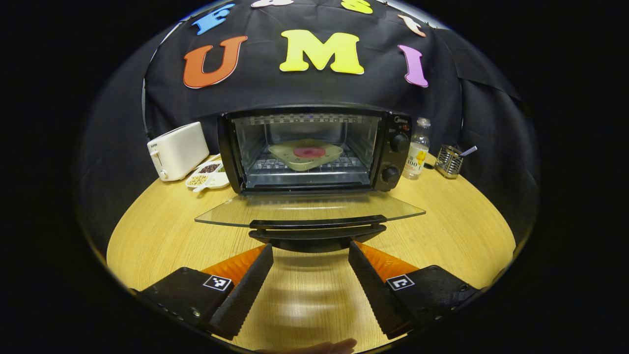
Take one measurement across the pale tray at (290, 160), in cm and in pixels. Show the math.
True size ≈ 14.1 cm
Edge pixels: (278, 158), (342, 150)
Size in pixels = √((342 - 278)² + (158 - 150)²) = 64 px
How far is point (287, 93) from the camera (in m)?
0.484
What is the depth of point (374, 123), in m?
0.232
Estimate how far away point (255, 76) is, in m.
0.430
